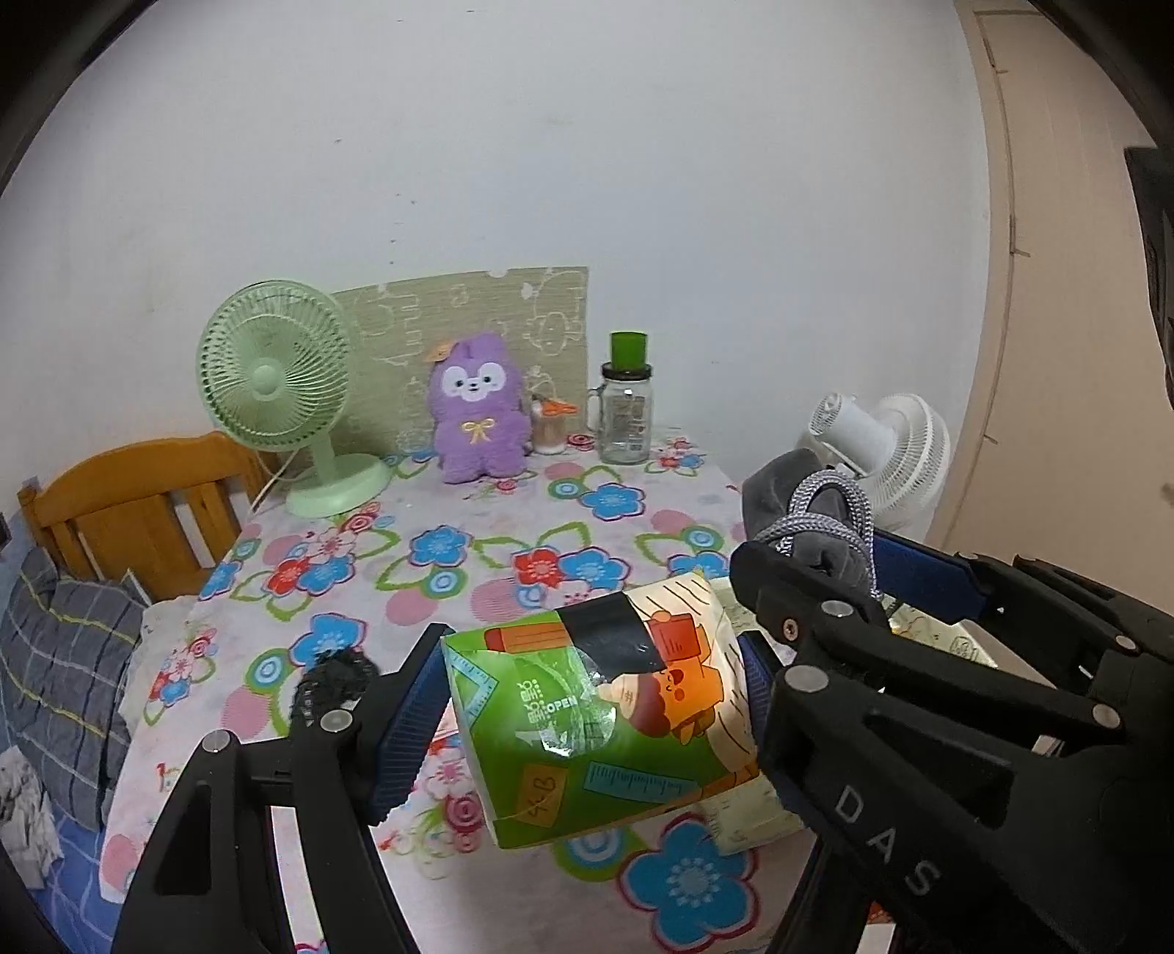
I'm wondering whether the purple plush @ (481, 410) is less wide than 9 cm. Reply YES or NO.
NO.
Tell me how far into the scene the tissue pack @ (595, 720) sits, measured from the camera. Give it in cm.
Approx. 9.3 cm.
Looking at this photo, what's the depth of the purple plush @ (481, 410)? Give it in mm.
Approx. 595 mm.
